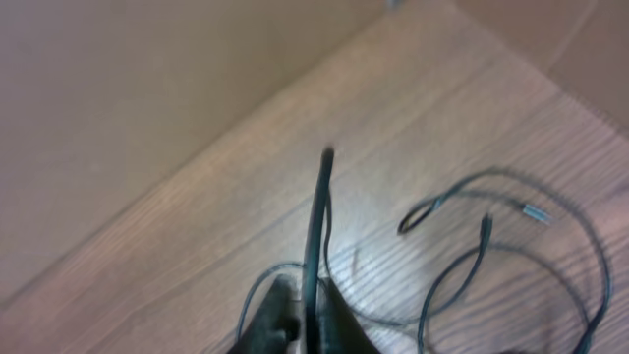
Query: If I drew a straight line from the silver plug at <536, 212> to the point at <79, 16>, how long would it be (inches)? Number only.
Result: 19.3
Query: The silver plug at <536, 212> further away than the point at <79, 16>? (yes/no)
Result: Yes
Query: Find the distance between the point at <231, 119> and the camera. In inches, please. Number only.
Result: 19.1
